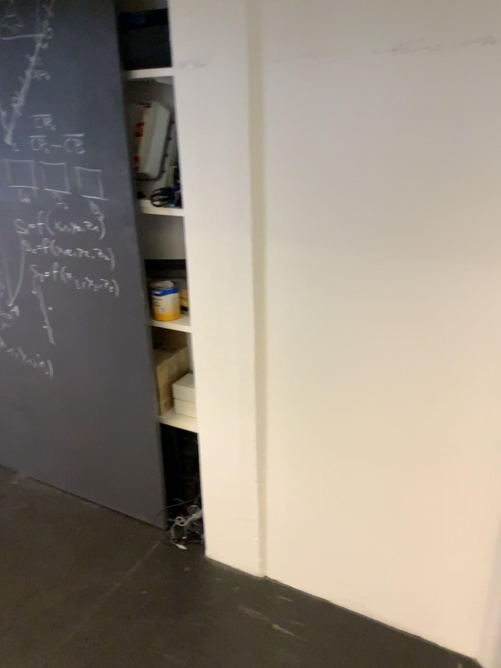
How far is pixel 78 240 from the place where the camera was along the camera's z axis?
191 cm

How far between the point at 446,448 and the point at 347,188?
2.41 feet

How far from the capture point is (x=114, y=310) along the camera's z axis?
6.35 feet

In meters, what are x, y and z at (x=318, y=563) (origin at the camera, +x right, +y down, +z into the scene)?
(0.23, 0.79, 1.84)

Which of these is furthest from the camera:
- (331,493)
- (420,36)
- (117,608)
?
(117,608)

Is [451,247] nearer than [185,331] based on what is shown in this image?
Yes

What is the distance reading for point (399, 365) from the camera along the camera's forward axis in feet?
4.79

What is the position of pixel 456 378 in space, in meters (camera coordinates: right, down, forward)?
(0.52, 0.13, 1.40)

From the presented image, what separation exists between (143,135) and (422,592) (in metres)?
1.67

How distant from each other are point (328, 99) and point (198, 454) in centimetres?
120

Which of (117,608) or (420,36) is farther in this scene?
(117,608)

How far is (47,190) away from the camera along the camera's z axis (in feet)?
6.24

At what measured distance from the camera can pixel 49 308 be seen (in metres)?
2.11

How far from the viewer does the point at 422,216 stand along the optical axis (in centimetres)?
130

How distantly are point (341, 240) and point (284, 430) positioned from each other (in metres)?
0.63

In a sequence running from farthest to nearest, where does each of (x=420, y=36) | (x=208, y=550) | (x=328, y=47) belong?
(x=208, y=550)
(x=328, y=47)
(x=420, y=36)

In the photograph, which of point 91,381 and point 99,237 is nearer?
point 99,237

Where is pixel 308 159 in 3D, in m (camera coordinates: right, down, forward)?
(0.15, -0.42, 1.39)

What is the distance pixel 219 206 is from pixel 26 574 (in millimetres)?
1499

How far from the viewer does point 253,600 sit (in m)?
1.87

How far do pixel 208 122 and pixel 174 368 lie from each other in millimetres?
950

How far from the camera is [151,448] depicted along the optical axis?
210 cm

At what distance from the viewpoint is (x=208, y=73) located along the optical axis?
142 cm
